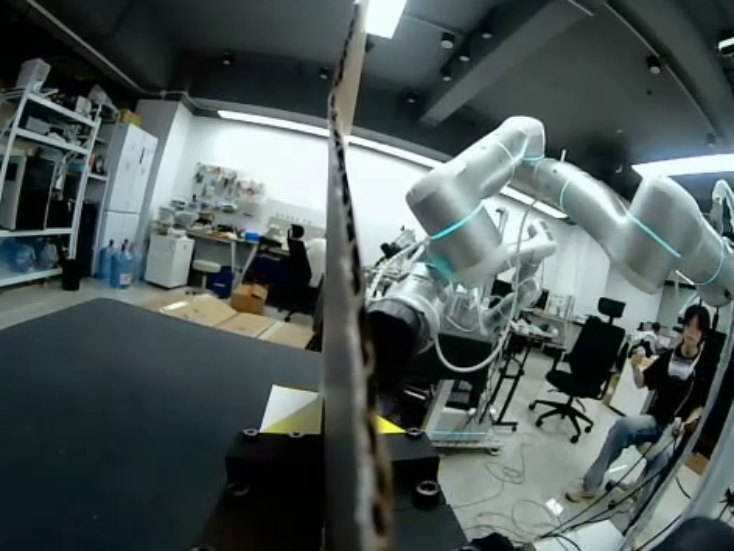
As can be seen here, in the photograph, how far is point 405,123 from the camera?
4.46 m

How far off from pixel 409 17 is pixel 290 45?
174.0 centimetres

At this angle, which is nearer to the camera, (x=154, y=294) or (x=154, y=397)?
(x=154, y=397)

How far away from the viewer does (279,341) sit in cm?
144.2

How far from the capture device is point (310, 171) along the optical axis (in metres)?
4.82

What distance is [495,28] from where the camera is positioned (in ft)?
6.95

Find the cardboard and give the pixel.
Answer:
[346,229]

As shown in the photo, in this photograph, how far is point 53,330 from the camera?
36.9cm

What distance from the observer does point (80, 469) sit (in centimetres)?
17.3

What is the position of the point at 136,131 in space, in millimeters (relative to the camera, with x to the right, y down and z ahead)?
(-2812, -1839, 3060)

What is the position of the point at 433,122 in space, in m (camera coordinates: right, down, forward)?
(0.986, -2.187, 4.299)

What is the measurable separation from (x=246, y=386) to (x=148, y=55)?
15.688 ft

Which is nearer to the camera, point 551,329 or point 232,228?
point 551,329

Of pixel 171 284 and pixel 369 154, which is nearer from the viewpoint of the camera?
pixel 171 284

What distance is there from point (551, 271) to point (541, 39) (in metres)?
4.93

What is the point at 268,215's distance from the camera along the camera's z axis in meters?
4.74

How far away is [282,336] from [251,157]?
158.76 inches

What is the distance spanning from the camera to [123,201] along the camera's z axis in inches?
125.66
